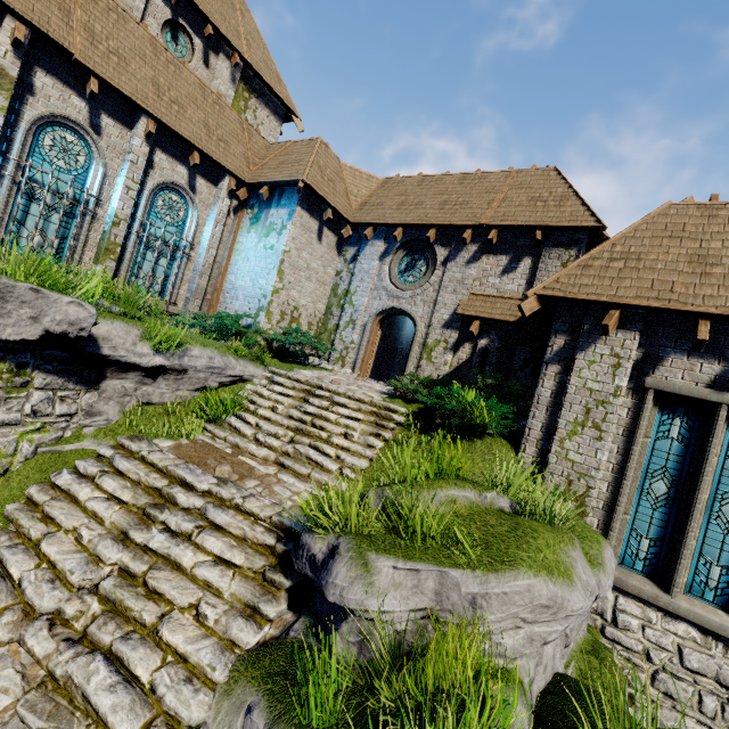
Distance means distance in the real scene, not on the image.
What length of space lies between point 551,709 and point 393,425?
18.5ft

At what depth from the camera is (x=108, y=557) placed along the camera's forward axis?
16.4 ft

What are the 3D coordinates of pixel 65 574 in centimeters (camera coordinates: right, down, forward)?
(-395, 277, 481)

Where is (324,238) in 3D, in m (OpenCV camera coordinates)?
(-1.60, -4.99, 14.46)

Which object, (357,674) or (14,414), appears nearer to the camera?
(357,674)

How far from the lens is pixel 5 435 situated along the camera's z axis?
20.4 feet

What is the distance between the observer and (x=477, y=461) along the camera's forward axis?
7.97 m

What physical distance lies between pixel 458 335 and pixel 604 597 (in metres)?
7.69

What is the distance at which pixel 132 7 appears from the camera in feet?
41.2

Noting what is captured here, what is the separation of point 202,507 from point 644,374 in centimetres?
846

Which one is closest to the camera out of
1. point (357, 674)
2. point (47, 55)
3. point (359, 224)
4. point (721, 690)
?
point (357, 674)

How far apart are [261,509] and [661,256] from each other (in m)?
9.24

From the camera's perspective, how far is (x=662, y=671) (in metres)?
6.04

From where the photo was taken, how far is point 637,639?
6254mm

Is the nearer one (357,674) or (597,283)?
(357,674)

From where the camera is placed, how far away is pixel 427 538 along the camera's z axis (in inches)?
156

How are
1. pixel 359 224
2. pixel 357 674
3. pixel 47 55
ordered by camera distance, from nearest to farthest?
pixel 357 674, pixel 47 55, pixel 359 224

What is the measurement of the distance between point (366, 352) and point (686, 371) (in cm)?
936

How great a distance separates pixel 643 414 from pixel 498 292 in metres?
5.96

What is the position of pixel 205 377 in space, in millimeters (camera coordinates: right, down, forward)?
(-4009, 330, 9195)

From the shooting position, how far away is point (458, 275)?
1242cm

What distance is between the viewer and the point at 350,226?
14898 mm

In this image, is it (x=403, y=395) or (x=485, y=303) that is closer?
(x=403, y=395)
